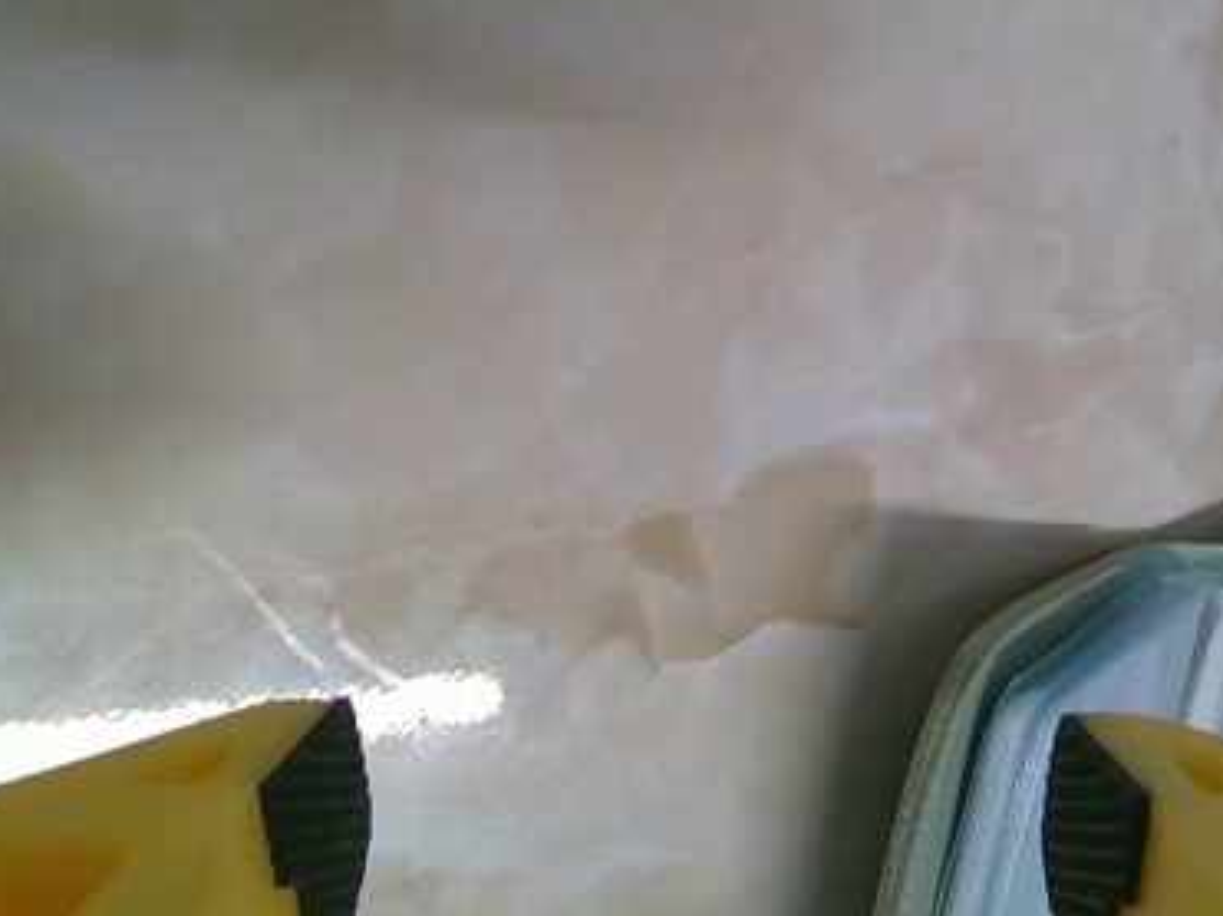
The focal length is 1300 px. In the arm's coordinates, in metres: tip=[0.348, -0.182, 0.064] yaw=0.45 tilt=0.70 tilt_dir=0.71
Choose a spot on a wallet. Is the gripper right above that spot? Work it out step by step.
Wallet: at (1165, 650)
Going straight down, the gripper lands at: (398, 527)
Offset right in the picture ≈ 0.121 m
Offset up in the picture ≈ -0.053 m
Picture right, in the arm's axes = (cos(yaw), sin(yaw)) = (cos(0.45), sin(0.45)) = (0.900, 0.435)
Picture up, in the arm's axes = (-sin(yaw), cos(yaw)) = (-0.435, 0.900)
Move = offset right × picture right + offset up × picture up = 0.121 × (0.900, 0.435) + (-0.053) × (-0.435, 0.900) = (0.132, 0.005) m
Target = tip + move = (0.348, -0.182) + (0.132, 0.005) = (0.480, -0.177) m
Distance to move = √(0.132² + 0.005²) = 0.132 m
Lined up (within 0.02 m)? 0.132 ≥ 0.02, so no
